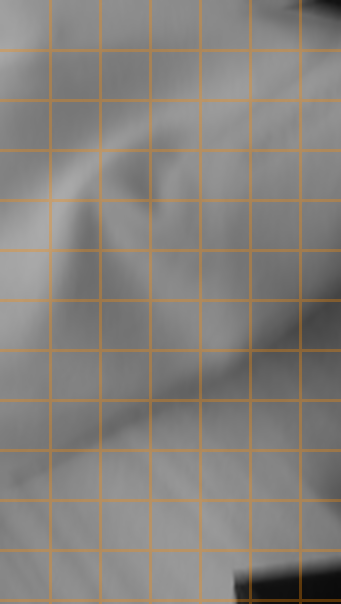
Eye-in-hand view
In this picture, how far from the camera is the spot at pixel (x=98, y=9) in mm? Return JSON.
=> {"value_mm": 105}
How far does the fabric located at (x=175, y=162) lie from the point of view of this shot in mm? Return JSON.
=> {"value_mm": 96}
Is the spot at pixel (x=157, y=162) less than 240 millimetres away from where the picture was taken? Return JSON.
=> {"value": true}
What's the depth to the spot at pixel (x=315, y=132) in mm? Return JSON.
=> {"value_mm": 83}
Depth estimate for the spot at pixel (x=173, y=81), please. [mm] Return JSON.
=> {"value_mm": 100}
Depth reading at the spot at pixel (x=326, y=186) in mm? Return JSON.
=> {"value_mm": 83}
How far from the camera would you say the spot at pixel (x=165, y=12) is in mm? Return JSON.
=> {"value_mm": 101}
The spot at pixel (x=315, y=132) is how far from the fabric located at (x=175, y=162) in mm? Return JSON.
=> {"value_mm": 23}
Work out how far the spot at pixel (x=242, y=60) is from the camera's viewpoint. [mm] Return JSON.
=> {"value_mm": 96}
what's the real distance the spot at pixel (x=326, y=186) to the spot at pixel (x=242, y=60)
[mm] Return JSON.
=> {"value_mm": 28}
